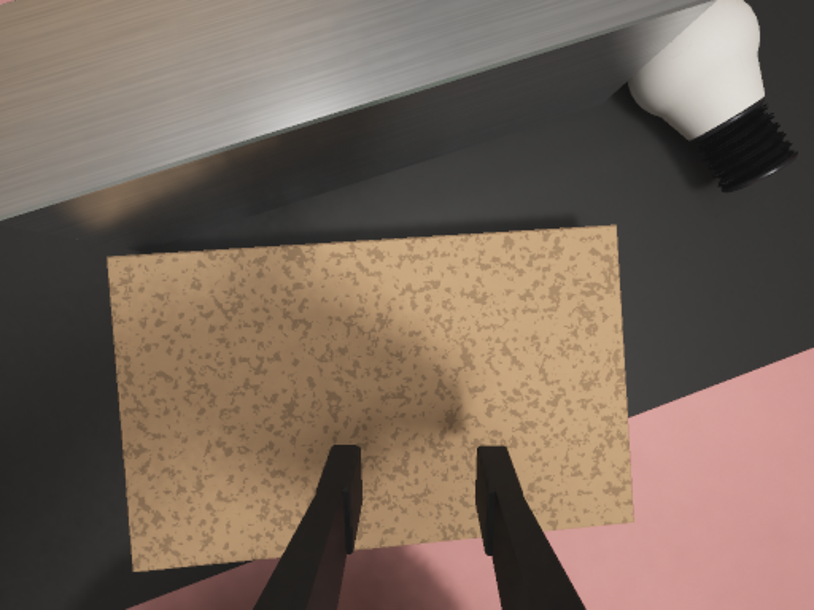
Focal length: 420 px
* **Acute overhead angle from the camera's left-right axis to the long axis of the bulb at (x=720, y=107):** 57°
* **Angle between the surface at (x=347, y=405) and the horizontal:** 0°
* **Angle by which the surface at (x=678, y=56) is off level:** 49°
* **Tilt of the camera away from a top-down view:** 3°
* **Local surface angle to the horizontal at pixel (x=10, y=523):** 0°
